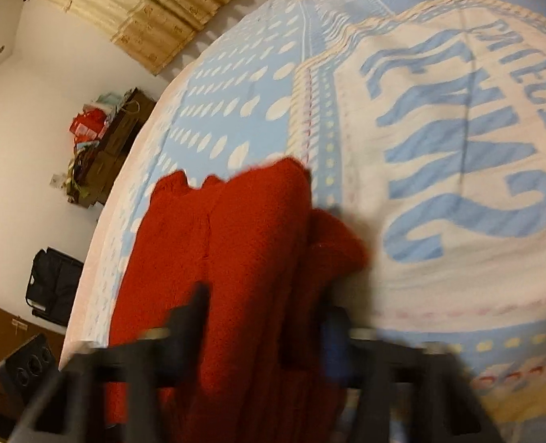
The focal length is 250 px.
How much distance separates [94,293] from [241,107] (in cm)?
51.5

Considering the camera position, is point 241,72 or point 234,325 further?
point 241,72

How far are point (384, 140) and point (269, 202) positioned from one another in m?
0.078

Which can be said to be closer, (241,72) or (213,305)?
(213,305)

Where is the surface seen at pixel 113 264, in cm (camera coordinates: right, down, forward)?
(-31.2, 8.6, 40.5)

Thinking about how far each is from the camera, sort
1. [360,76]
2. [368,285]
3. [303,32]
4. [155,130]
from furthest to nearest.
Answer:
[155,130] → [303,32] → [360,76] → [368,285]

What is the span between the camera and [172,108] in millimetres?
601

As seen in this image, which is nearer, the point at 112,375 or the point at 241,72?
the point at 112,375

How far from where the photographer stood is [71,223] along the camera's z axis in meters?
1.687

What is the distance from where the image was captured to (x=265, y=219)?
0.093m

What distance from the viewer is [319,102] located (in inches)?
6.79

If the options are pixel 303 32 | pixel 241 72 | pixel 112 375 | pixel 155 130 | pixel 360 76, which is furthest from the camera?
pixel 155 130

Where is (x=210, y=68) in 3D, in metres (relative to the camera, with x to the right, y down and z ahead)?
(-0.150, -0.383, 0.515)

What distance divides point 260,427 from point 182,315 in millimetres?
54

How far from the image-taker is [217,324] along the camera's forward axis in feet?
0.258

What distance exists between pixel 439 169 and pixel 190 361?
0.425 feet

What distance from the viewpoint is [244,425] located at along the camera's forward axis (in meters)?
0.065

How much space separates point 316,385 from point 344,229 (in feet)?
0.226

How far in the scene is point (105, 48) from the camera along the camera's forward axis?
1.443 m

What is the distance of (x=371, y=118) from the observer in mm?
133

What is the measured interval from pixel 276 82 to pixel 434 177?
201 mm

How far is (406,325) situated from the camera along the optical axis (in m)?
0.081

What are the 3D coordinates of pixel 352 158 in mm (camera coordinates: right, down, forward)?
(46, -36, 132)
